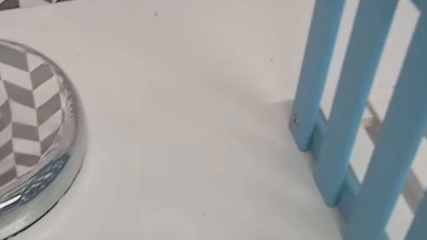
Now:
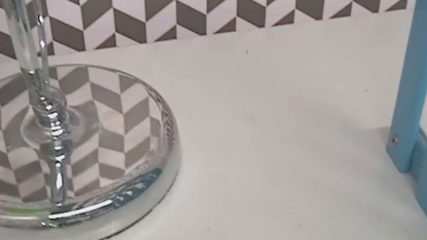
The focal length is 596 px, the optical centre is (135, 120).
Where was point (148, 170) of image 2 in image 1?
[56, 157]
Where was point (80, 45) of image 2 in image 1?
out of view
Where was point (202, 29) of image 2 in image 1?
out of view
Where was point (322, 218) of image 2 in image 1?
[223, 201]
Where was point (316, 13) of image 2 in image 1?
out of view
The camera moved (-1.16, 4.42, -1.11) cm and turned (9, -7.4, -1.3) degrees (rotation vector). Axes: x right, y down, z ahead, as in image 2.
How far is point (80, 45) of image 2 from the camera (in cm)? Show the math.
In image 1: out of view, so can't triangulate
Estimated depth: about 46.6 cm
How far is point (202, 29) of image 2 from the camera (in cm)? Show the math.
In image 1: out of view, so can't triangulate
Estimated depth: about 47.5 cm
